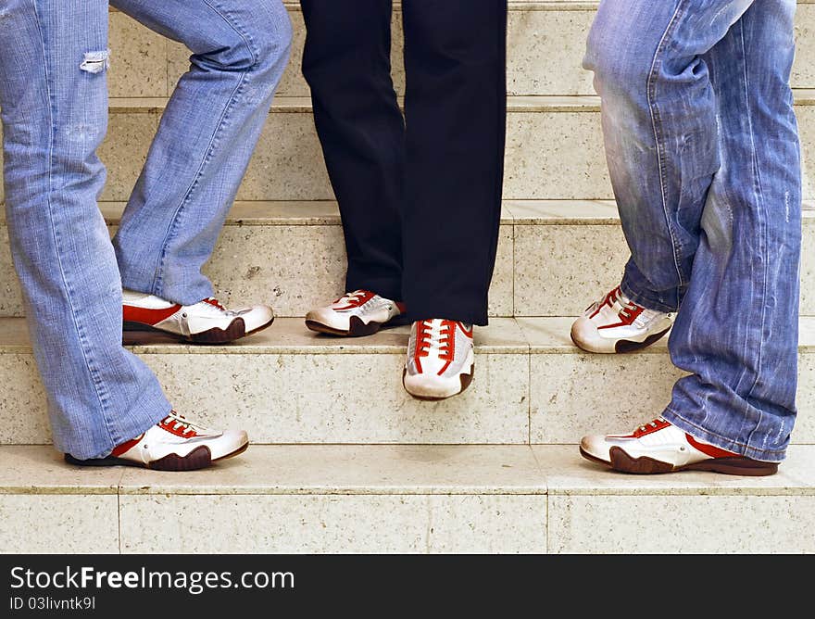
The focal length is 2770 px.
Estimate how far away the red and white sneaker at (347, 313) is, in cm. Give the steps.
Edges: (305, 325), (400, 305)
Actual span across the view ≈ 15.1 cm
Span in the image = √((400 - 305)² + (325 - 305)²) = 97 px
Distance = focal length · actual span / span in the image = 2770 · 15.1 / 97 = 431.2 cm
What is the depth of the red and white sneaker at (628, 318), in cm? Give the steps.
Edges: (572, 324), (673, 323)
Actual span across the view ≈ 15.5 cm
Span in the image = √((673 - 572)² + (324 - 323)²) = 101 px
Distance = focal length · actual span / span in the image = 2770 · 15.5 / 101 = 425.1 cm
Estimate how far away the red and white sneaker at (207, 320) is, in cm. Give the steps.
Edges: (122, 312), (271, 325)
Actual span across the view ≈ 22.7 cm
Span in the image = √((271 - 122)² + (325 - 312)²) = 150 px
Distance = focal length · actual span / span in the image = 2770 · 22.7 / 150 = 419.2 cm
